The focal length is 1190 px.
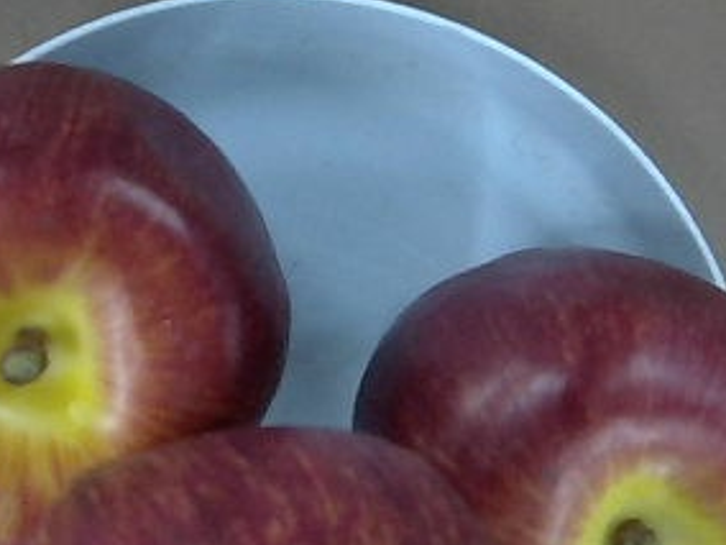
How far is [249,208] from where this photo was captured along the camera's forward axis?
0.182m

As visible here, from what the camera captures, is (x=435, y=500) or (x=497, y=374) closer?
(x=435, y=500)

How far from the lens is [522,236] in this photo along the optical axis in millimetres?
235

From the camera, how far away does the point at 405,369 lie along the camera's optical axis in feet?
0.638

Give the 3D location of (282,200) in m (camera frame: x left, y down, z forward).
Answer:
(0.016, -0.014, 0.231)

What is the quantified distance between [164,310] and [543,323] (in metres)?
0.059

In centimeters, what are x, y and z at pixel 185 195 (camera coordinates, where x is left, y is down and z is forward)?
(2.5, -1.1, 16.9)

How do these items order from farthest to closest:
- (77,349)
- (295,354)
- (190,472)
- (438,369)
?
(295,354), (438,369), (77,349), (190,472)

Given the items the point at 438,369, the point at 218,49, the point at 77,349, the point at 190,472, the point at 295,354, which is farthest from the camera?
the point at 295,354

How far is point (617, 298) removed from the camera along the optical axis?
18.8 cm

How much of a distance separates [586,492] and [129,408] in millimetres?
68

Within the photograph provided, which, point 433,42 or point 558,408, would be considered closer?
point 558,408

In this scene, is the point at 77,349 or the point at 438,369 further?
the point at 438,369

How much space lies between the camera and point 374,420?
0.645 feet

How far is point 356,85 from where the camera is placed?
22.1 centimetres

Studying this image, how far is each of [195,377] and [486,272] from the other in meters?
0.058

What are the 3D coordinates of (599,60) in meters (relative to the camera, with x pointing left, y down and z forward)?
(-0.046, -0.042, 0.236)

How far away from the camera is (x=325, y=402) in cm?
23.9

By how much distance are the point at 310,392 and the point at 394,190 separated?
0.144ft

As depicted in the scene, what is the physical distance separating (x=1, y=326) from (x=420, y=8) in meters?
0.109

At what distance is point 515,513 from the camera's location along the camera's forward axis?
17.9 centimetres

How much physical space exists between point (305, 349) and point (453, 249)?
0.116ft

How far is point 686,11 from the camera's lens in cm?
23.6
